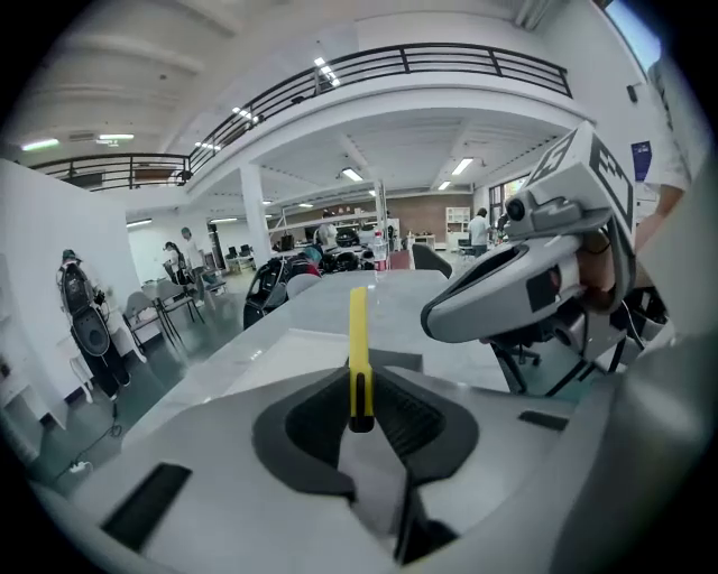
Q: Tell me the distance between the camera and the spot at column 337, row 314.
[A] 55 cm
[B] 197 cm
[C] 84 cm
[D] 129 cm
A: A
Q: How much distance separates the camera from the spot at column 469, row 194?
[A] 424 cm
[B] 1950 cm
[C] 910 cm
[D] 198 cm
A: A
Q: I'm wondering how far the spot at column 371, row 182 is from the spot at column 259, row 179.
[A] 25 cm
[B] 98 cm
[C] 50 cm
[D] 196 cm
A: D
